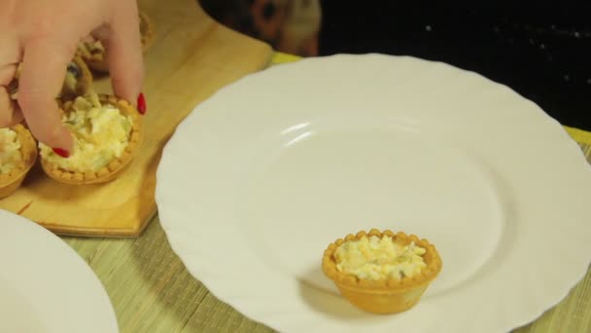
Input: distance camera the egg salad filling at (92,135)
A rough figure will do.
Output: 63 centimetres.
Input: Check whether the distance from the camera to the filled tartlet at (382,269) exceeds 30 centimetres. Return a boolean.
Output: True
Input: Would you say the tartlet at (383,287) lies more than 120 centimetres from where the camera is? Return a boolean.
Output: False
Input: I want to know how far the tartlet at (383,287) is from the surface at (137,186). A rough figure will do.
Output: 20 centimetres.
Input: Does the gap between the lens and the surface at (316,131) exceed 200 centimetres? Return a boolean.
Output: False
